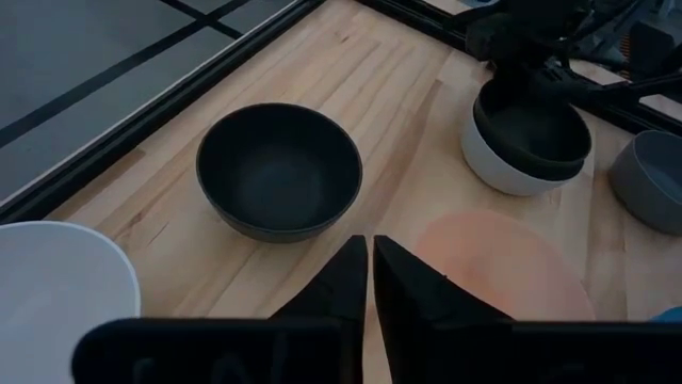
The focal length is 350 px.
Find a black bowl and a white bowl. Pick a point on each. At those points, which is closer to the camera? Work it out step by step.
Black bowl: pixel (534, 129), depth: about 47.1 cm
White bowl: pixel (515, 182), depth: about 42.6 cm
Depths: 42.6 < 47.1
Closer: white bowl
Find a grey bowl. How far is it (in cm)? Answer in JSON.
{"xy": [645, 174], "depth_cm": 45.9}
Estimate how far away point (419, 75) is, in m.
0.568
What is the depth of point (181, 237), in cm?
33.2
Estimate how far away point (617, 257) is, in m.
0.441
